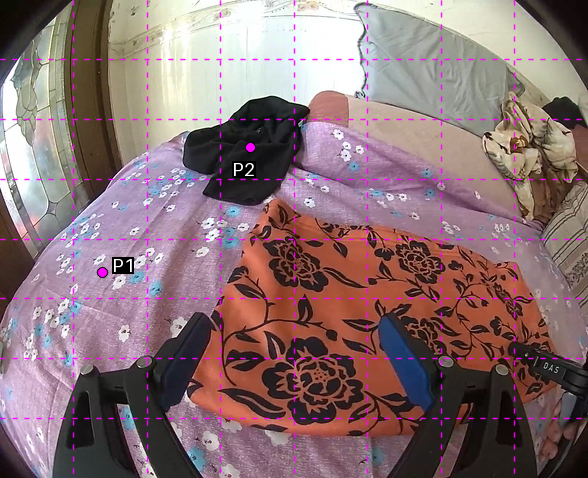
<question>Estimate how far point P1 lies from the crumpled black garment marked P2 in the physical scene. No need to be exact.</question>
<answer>approx. 350 mm</answer>
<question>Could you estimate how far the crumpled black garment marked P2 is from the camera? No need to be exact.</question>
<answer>approx. 410 mm</answer>
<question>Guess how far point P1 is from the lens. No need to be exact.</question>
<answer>approx. 245 mm</answer>
